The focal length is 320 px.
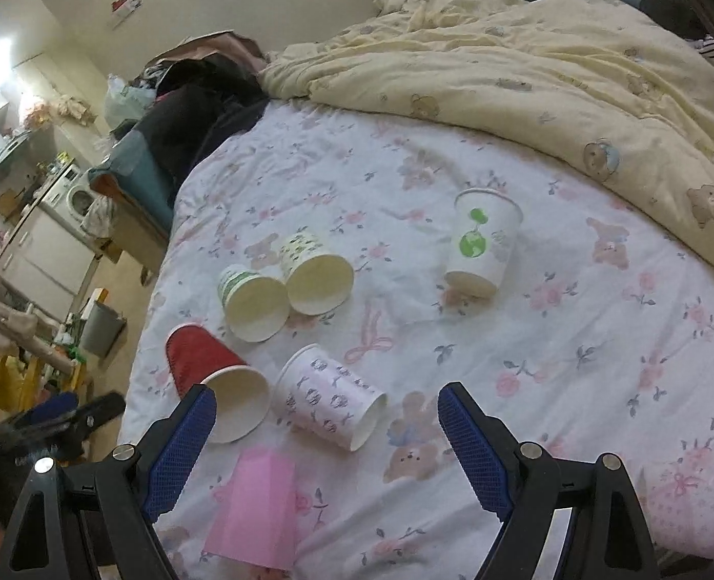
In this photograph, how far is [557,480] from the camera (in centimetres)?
5.9

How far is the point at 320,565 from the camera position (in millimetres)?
172

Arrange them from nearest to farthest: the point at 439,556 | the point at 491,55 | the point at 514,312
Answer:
the point at 439,556 < the point at 514,312 < the point at 491,55

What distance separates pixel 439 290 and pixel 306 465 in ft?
0.67

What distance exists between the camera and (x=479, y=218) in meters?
0.26

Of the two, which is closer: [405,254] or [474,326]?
[474,326]

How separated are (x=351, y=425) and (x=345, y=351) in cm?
10.0

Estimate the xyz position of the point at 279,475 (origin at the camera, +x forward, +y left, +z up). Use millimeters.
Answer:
(202, 56, -139)

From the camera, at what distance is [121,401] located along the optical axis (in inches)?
6.58

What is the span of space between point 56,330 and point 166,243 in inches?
83.69

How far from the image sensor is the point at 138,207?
0.52 metres

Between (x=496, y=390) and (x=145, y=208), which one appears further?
(x=145, y=208)

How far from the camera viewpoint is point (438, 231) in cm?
34.3

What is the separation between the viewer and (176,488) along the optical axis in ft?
0.22

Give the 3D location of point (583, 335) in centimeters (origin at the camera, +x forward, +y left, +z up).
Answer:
(21.6, -19.4, -3.6)

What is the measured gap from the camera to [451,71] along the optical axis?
0.41m

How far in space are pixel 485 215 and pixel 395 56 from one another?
45.1 cm

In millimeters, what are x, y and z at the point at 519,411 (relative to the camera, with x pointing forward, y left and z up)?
(208, -129, -92)

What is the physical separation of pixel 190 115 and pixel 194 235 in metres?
0.53

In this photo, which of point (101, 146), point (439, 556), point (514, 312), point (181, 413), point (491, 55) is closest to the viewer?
point (181, 413)

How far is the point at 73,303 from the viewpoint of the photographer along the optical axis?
1.77 metres

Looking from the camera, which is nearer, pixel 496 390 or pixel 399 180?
pixel 496 390

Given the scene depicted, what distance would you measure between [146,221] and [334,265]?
1.636ft
